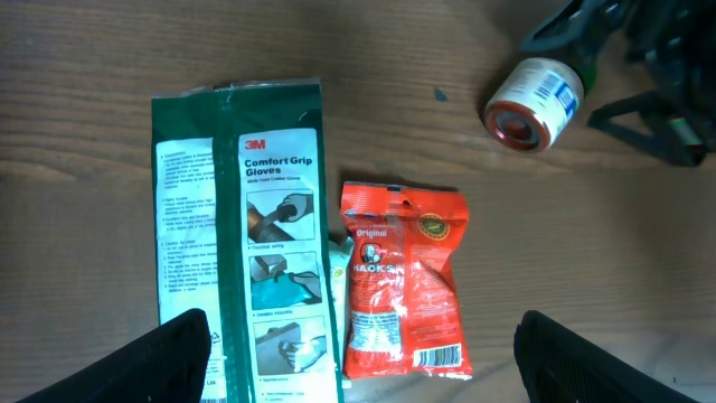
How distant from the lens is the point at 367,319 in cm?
29.0

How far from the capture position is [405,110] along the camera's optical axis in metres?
0.343

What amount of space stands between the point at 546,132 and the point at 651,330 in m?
0.256

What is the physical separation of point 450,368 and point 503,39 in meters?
0.323

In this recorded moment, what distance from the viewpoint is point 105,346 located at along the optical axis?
27.6 centimetres

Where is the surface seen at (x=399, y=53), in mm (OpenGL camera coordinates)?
(37, 143, -347)

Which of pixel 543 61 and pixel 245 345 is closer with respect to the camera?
pixel 245 345

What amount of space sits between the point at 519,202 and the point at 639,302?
174 millimetres

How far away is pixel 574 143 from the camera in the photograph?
1.242ft

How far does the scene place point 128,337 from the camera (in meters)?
0.279

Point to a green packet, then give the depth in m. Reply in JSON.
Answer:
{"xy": [274, 224], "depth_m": 0.270}

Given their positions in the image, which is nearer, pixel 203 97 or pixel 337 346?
pixel 337 346

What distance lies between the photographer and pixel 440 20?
14.13 inches

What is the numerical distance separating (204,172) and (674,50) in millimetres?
311

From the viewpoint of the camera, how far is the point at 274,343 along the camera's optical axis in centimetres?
26.2

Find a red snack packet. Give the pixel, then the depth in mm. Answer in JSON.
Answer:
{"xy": [404, 279], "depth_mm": 293}

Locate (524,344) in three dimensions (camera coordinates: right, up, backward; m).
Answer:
(0.041, -0.036, -0.091)

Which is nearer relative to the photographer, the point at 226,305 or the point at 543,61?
the point at 226,305

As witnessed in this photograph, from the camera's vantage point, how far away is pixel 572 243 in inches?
14.48
